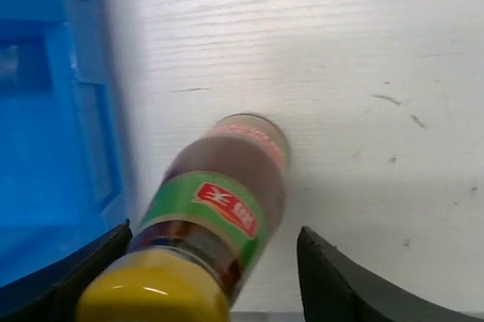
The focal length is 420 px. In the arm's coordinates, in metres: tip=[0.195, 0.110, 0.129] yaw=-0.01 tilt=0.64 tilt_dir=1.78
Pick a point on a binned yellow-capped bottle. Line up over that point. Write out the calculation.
Binned yellow-capped bottle: at (151, 319)
Spot straight below the gripper: (213, 236)
Error right in the picture ≈ 0.001 m
Error up in the picture ≈ 0.010 m, ignoring height (the point only appears below the landing spot because of the viewpoint)
Picture right, in the arm's axes = (cos(yaw), sin(yaw)) = (cos(-0.01), sin(-0.01)) = (1.000, -0.010)
Picture up, in the arm's axes = (-sin(yaw), cos(yaw)) = (0.010, 1.000)
Move = error right × picture right + error up × picture up = 0.001 × (1.000, -0.010) + 0.010 × (0.010, 1.000) = (0.001, 0.010) m
Goal = tip + move = (0.195, 0.110) + (0.001, 0.010) = (0.196, 0.120) m
Length of the move = √(0.001² + 0.010²) = 0.010 m
Lined up to begin with (within 0.02 m)? 0.010 < 0.02, so yes
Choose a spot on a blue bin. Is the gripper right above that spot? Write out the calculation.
Blue bin: at (7, 167)
Spot straight below the gripper: (213, 236)
Error right in the picture ≈ -0.172 m
Error up in the picture ≈ -0.008 m, ignoring height (the point only appears above the landing spot because of the viewpoint)
Picture right, in the arm's axes = (cos(yaw), sin(yaw)) = (cos(-0.01), sin(-0.01)) = (1.000, -0.010)
Picture up, in the arm's axes = (-sin(yaw), cos(yaw)) = (0.010, 1.000)
Move = error right × picture right + error up × picture up = -0.172 × (1.000, -0.010) + (-0.008) × (0.010, 1.000) = (-0.172, -0.006) m
Goal = tip + move = (0.195, 0.110) + (-0.172, -0.006) = (0.023, 0.104) m
Length of the move = √((-0.172)² + (-0.006)²) = 0.172 m
Lined up (within 0.02 m)? 0.172 ≥ 0.02, so no
